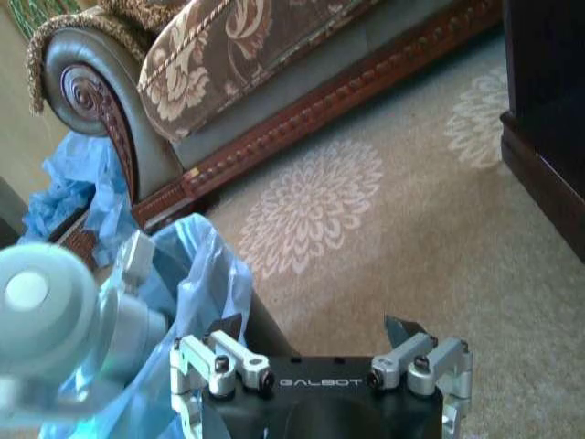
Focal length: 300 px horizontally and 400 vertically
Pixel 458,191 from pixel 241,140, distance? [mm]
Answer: 647 mm
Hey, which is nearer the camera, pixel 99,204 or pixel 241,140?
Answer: pixel 241,140
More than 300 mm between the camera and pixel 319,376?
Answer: no
